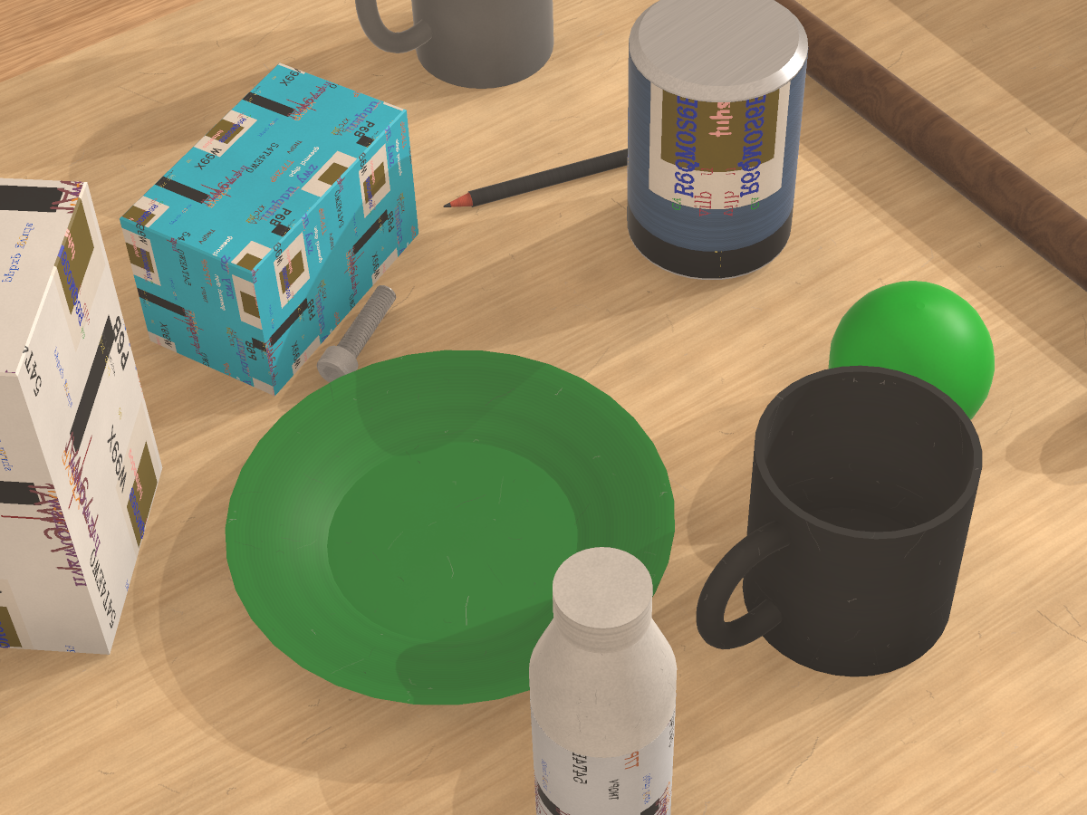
How distant is the surface at (314,432) from the can at (714,134)?
Answer:
~20.3 centimetres
How distant is the bolt at (356,336) from the box at (274,226)?
Answer:
~6.9 centimetres
How distant is the mug at (856,480) from the surface at (336,483)?
Answer:
~20.7 centimetres
How distant is the surface at (920,244) from the surface at (205,212)?
Answer:
~31.8 centimetres
How distant is the surface at (506,406) from the surface at (783,244)?
Answer:
~15.5 centimetres
What's the z-distance of the box at (274,226) from the camera?
Answer:
I'd estimate 80.7 centimetres.
From where this photo was taken, how far away is the can at (714,134)?
Answer:
81.7 centimetres, roughly.
